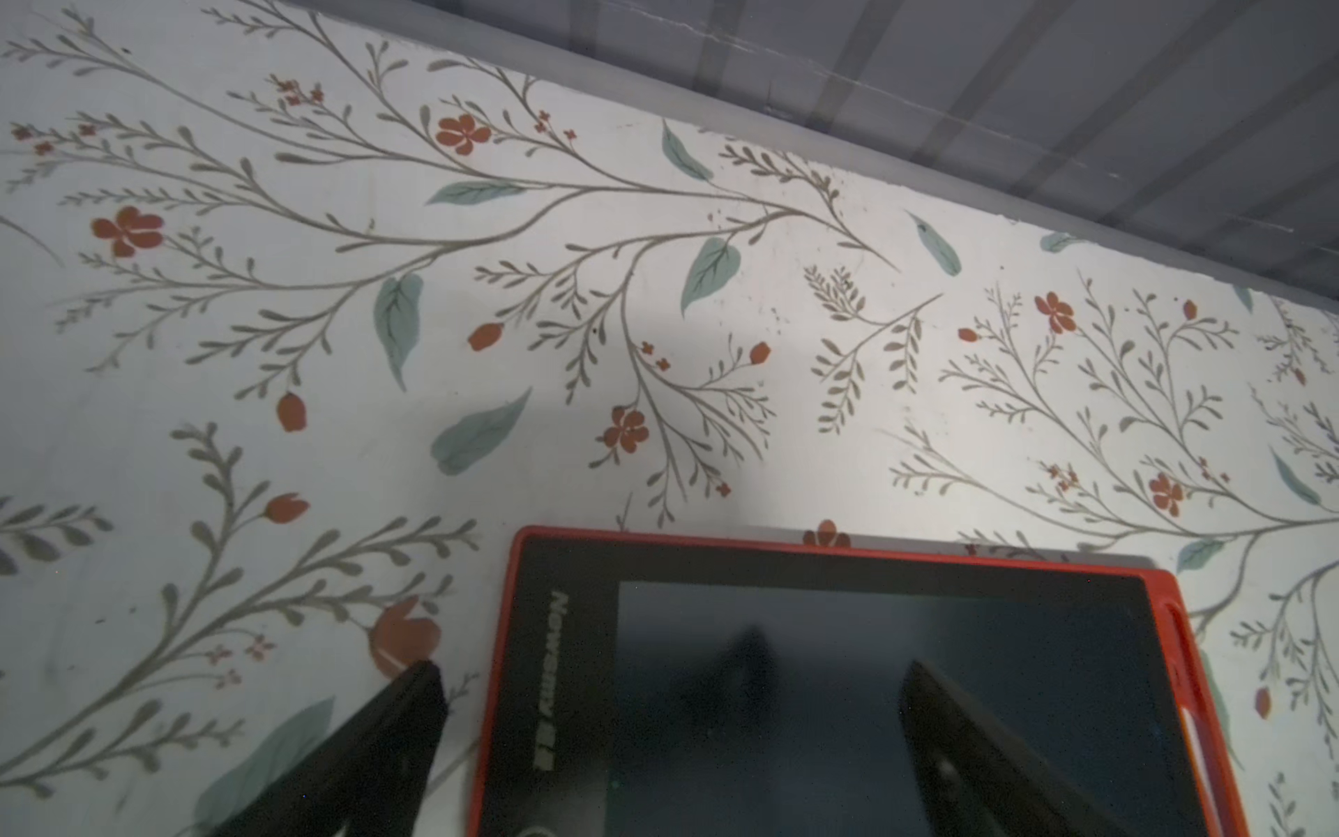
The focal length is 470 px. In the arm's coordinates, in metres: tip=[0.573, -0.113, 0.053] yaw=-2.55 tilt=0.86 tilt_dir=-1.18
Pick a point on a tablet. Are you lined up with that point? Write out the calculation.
Tablet: at (718, 681)
Going straight down, the gripper lands at: (645, 666)
Gap right in the picture ≈ 0.019 m
Gap up in the picture ≈ -0.004 m
Picture right, in the arm's axes = (cos(yaw), sin(yaw)) = (cos(-2.55), sin(-2.55)) = (-0.830, -0.558)
Picture up, in the arm's axes = (-sin(yaw), cos(yaw)) = (0.558, -0.830)
Move = gap right · picture right + gap up · picture up = 0.019 · (-0.830, -0.558) + (-0.004) · (0.558, -0.830) = (-0.018, -0.007) m
Target = tip + move = (0.573, -0.113) + (-0.018, -0.007) = (0.555, -0.120) m
Length of the move = √((-0.018)² + (-0.007)²) = 0.019 m
Lined up (within 0.02 m)? 0.019 < 0.02, so yes
